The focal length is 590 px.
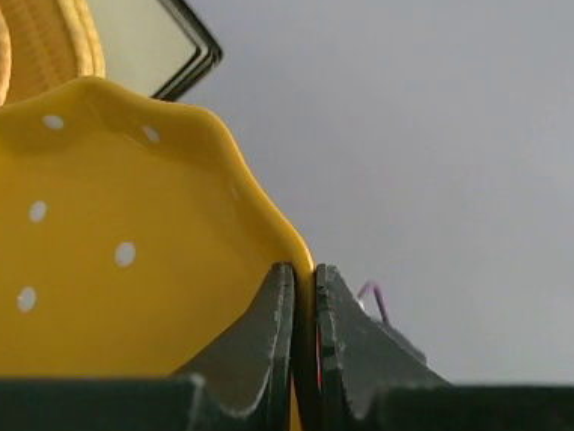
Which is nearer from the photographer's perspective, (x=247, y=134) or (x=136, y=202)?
(x=136, y=202)

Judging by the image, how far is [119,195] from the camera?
178 millimetres

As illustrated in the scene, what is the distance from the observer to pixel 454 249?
0.79m

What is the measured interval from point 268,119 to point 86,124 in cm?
67.7

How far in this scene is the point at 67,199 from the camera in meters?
0.18

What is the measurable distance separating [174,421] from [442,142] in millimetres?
789

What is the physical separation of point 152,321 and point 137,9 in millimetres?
337

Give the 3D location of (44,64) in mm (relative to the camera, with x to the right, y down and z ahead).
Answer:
(-167, -104, 408)

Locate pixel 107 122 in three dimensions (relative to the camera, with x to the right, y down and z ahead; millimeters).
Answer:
(-55, -29, 183)

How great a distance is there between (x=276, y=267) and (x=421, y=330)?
28.50 inches

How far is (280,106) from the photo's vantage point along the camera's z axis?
2.772 feet

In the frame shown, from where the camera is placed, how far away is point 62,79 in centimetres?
40.6

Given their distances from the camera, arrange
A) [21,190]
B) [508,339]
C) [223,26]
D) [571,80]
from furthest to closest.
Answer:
[223,26] > [508,339] > [571,80] > [21,190]

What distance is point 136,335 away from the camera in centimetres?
16.3

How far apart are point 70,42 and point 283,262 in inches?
13.18

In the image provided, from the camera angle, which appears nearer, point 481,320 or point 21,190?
point 21,190

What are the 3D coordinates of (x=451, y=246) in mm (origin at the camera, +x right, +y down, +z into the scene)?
(225, 42, 795)

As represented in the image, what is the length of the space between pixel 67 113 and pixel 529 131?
689mm

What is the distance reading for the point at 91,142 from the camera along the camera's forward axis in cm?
18.7

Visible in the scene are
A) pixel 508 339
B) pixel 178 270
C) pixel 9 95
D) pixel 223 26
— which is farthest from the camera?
pixel 223 26

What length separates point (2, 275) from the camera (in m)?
0.18

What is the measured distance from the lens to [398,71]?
79.2cm

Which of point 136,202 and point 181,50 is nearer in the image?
point 136,202
